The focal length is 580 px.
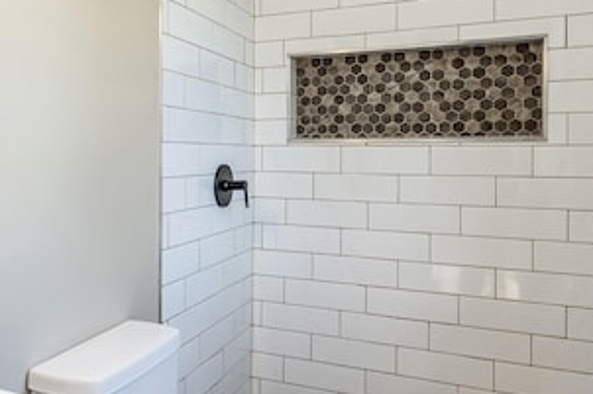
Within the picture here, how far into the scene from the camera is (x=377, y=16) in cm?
240

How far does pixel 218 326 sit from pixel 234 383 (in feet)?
1.06

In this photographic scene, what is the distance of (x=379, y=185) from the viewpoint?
96.1 inches

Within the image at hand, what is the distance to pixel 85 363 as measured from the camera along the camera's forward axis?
128 cm

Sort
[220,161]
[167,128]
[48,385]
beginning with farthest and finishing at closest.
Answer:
[220,161]
[167,128]
[48,385]

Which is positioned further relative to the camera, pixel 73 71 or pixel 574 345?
pixel 574 345

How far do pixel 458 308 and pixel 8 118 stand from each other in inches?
71.8

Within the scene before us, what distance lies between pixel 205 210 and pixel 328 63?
2.89ft

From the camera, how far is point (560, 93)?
2.27 metres

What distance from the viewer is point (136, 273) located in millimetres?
1680

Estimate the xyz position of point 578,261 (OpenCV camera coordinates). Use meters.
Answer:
(0.95, 0.22, 2.29)

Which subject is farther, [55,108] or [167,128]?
[167,128]

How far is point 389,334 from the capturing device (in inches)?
97.0

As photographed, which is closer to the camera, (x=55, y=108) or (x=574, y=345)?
(x=55, y=108)

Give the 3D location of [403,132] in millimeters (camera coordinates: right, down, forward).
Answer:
(408, -265, 2475)

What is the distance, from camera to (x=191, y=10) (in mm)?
1971

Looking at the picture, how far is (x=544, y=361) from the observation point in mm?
2337

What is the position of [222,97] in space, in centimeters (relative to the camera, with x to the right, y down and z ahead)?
(-29, -39, 223)

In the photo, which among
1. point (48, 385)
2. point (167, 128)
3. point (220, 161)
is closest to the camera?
point (48, 385)

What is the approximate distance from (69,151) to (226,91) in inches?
38.8

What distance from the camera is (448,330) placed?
2.41 meters

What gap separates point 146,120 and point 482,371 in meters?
1.58

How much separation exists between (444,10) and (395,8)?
0.18m
